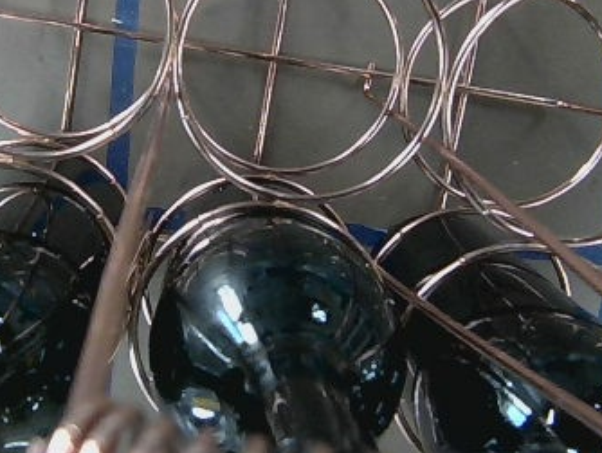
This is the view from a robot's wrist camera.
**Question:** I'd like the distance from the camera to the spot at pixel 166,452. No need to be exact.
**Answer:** The spot at pixel 166,452 sits about 13 centimeters away.

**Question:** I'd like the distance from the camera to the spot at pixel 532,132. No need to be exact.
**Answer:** The spot at pixel 532,132 sits about 39 centimeters away.

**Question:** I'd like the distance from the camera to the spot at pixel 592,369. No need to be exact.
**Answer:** The spot at pixel 592,369 sits about 23 centimeters away.

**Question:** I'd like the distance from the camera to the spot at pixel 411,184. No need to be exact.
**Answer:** The spot at pixel 411,184 sits about 39 centimeters away.

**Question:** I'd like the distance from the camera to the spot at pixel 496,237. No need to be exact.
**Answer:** The spot at pixel 496,237 sits about 31 centimeters away.

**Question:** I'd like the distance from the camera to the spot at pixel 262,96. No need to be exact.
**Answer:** The spot at pixel 262,96 sits about 37 centimeters away.

